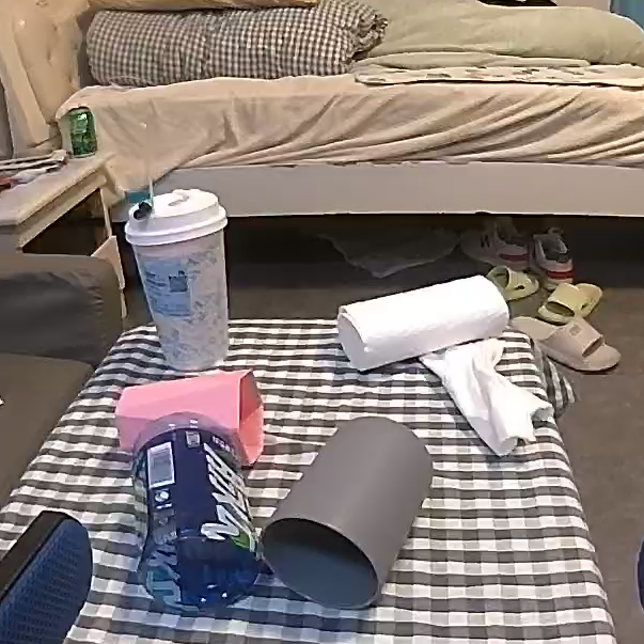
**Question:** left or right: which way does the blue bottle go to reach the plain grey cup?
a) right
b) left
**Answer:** a) right

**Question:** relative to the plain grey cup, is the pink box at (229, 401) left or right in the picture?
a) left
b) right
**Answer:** a) left

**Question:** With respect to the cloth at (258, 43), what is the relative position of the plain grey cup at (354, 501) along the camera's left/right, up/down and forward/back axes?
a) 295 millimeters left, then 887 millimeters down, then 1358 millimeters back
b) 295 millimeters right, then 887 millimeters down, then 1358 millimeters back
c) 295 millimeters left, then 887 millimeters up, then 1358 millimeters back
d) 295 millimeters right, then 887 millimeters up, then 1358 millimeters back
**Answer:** b) 295 millimeters right, then 887 millimeters down, then 1358 millimeters back

